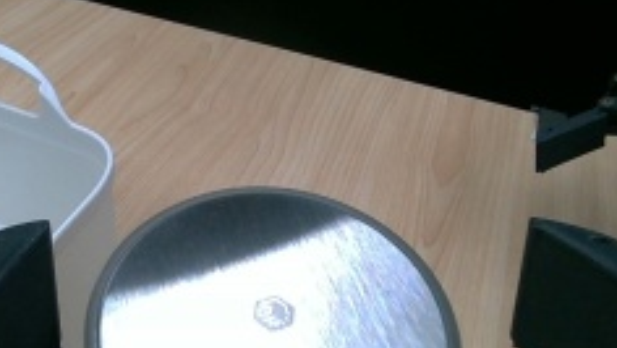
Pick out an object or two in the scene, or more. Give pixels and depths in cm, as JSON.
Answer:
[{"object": "metal lid", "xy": [273, 338], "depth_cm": 8.1}]

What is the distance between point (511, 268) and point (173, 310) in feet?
1.011

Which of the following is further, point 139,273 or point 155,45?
point 155,45

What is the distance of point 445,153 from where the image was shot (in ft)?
1.412

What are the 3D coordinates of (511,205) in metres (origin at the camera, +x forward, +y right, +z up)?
(0.396, 0.131, -0.021)

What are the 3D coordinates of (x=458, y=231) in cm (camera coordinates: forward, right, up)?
(37.1, 9.3, -3.7)

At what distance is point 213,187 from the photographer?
1.212 feet

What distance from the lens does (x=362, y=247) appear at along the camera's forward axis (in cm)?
9.7

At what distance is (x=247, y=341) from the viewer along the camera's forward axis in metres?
0.080

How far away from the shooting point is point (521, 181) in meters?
0.416

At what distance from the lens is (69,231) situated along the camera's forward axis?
0.680 feet

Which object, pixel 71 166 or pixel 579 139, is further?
pixel 579 139

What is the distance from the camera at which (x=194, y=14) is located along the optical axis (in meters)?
1.284

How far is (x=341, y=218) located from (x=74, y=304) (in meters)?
0.174

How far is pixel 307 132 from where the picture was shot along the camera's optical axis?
42.7 cm

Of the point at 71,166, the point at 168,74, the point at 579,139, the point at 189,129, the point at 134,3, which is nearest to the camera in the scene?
the point at 71,166

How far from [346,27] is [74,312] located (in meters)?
0.967

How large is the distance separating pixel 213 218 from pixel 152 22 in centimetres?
46.5
